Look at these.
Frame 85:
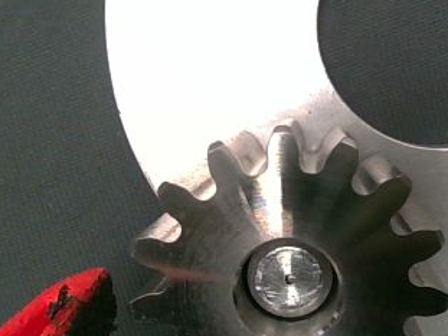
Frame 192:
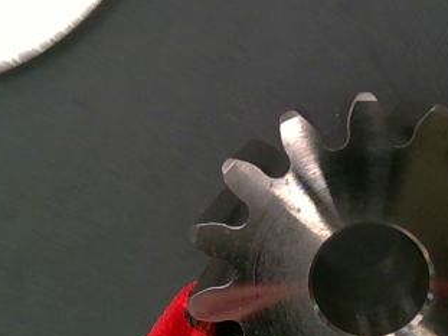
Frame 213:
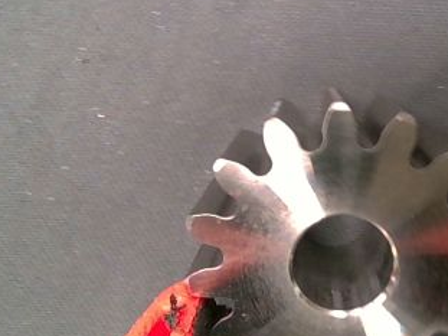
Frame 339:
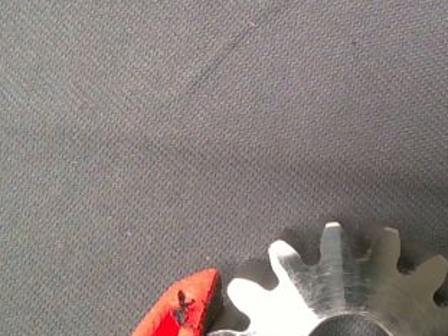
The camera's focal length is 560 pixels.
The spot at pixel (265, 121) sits 0.106 m from the camera.
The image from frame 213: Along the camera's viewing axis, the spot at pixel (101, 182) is 0.122 m out.
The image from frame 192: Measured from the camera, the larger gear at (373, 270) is 0.074 m away.
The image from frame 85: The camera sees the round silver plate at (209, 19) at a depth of 0.113 m.
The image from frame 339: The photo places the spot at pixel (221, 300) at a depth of 0.096 m.
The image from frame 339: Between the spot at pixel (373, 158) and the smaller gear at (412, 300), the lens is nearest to the smaller gear at (412, 300).
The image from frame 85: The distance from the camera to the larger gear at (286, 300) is 0.091 m.
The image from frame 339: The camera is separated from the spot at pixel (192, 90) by 0.108 m.
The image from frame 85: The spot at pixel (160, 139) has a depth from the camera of 0.119 m.
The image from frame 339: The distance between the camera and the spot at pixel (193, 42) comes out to 0.109 m.
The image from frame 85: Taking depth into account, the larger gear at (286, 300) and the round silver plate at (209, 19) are 0.058 m apart.
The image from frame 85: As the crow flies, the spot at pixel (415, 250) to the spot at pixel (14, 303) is 0.094 m.
